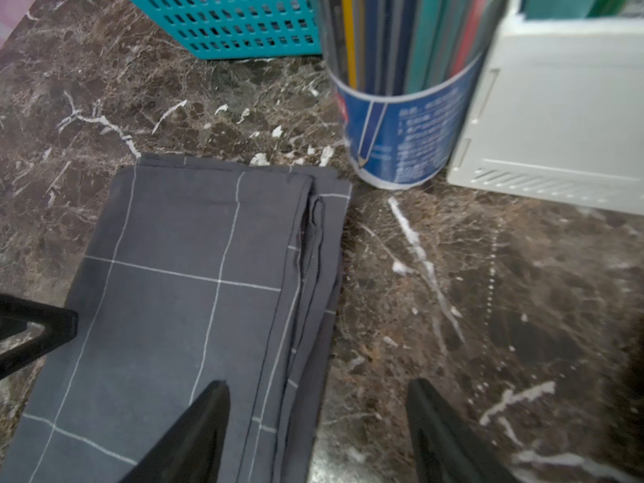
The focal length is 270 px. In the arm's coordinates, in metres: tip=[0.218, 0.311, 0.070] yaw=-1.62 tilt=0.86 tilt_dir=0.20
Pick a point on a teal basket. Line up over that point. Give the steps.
Teal basket: at (221, 29)
Going straight down, the gripper lands at: (344, 381)
Gap right in the image ≈ -0.080 m
Gap up in the image ≈ 0.229 m
Image right, in the arm's axes = (cos(yaw), sin(yaw)) = (cos(-1.62), sin(-1.62)) = (-0.049, -0.999)
Image up, in the arm's axes = (-sin(yaw), cos(yaw)) = (0.999, -0.049)
Move = gap right × image right + gap up × image up = -0.080 × (-0.049, -0.999) + 0.229 × (0.999, -0.049) = (0.233, 0.069) m
Target = tip + move = (0.218, 0.311) + (0.233, 0.069) = (0.451, 0.380) m
Length of the move = √(0.233² + 0.069²) = 0.243 m
Lined up already (within 0.02 m)? 0.243 ≥ 0.02, so no
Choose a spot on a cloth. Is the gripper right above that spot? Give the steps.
Cloth: at (203, 297)
Going straight down, the gripper lands at: (344, 381)
Gap right in the image ≈ -0.084 m
Gap up in the image ≈ 0.043 m
Image right, in the arm's axes = (cos(yaw), sin(yaw)) = (cos(-1.62), sin(-1.62)) = (-0.049, -0.999)
Image up, in the arm's axes = (-sin(yaw), cos(yaw)) = (0.999, -0.049)
Move = gap right × image right + gap up × image up = -0.084 × (-0.049, -0.999) + 0.043 × (0.999, -0.049) = (0.047, 0.082) m
Target = tip + move = (0.218, 0.311) + (0.047, 0.082) = (0.265, 0.393) m
Length of the move = √(0.047² + 0.082²) = 0.095 m
Lined up (within 0.02 m)? 0.095 ≥ 0.02, so no
